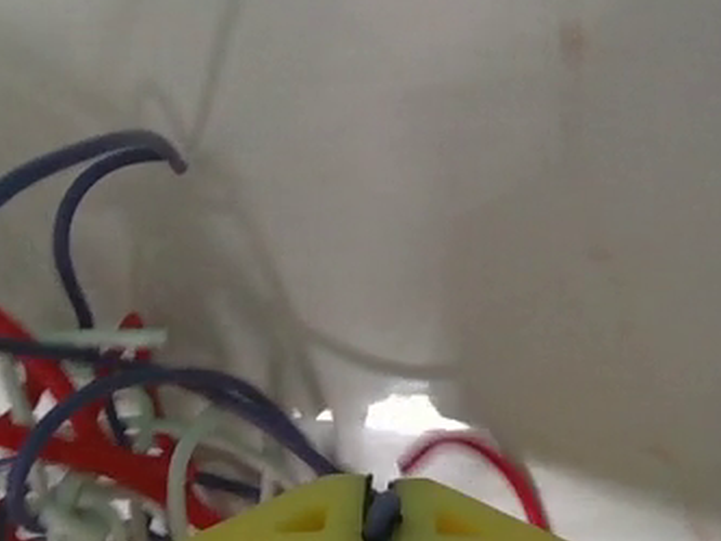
| the point at x=397, y=11 depth value | 9.3 cm |
| the point at x=444, y=507 or the point at x=68, y=323 in front | The point at x=444, y=507 |
| the point at x=265, y=87 depth from viewpoint | 10.2 cm |
